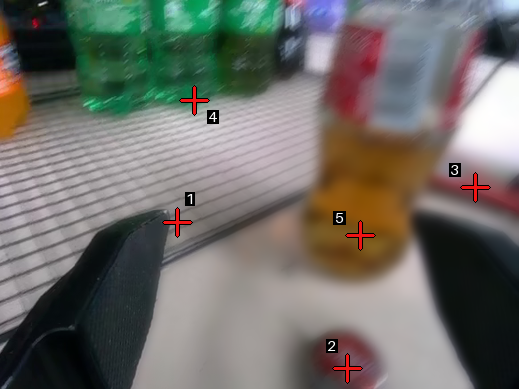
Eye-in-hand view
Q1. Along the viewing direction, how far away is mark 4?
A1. Roughly 0.331 meters

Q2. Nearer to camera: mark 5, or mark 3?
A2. Mark 5

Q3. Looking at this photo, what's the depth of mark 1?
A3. Roughly 0.186 meters

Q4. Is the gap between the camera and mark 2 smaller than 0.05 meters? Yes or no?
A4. No

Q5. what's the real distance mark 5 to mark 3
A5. Roughly 0.123 meters

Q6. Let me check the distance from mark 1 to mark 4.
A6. Roughly 0.179 meters

